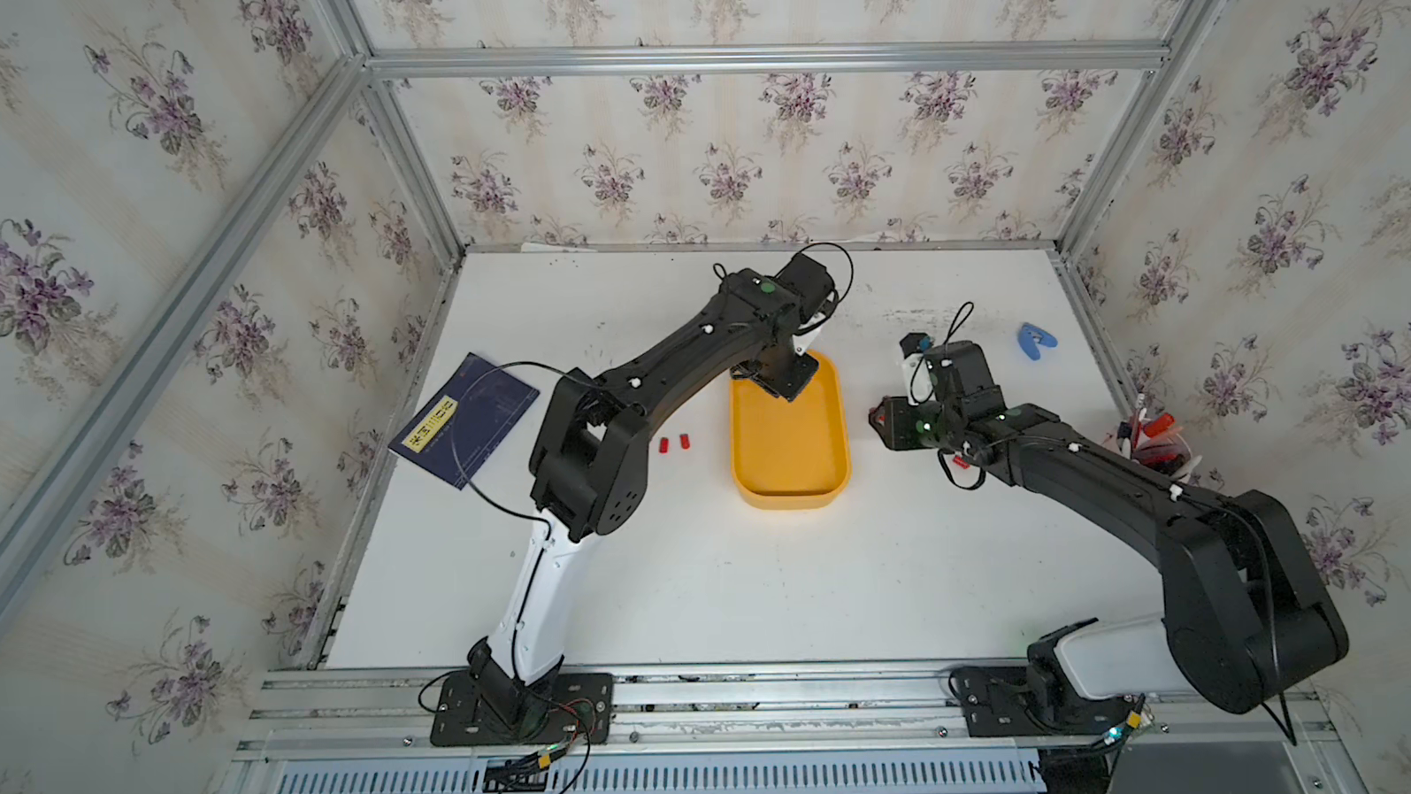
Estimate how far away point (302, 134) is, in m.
0.813
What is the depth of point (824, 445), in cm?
96.6
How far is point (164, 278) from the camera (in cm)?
65.0
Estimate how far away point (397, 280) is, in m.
1.104
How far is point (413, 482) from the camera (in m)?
0.932
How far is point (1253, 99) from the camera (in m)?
0.863
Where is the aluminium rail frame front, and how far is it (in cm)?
(877, 749), 72.7 cm
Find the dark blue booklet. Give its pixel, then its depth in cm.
(451, 437), 96.2 cm
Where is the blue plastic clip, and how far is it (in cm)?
(1028, 334), 108.5 cm
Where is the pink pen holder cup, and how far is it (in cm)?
(1161, 444), 86.1 cm
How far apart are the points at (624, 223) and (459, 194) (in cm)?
29.8
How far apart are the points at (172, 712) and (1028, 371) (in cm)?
116.8
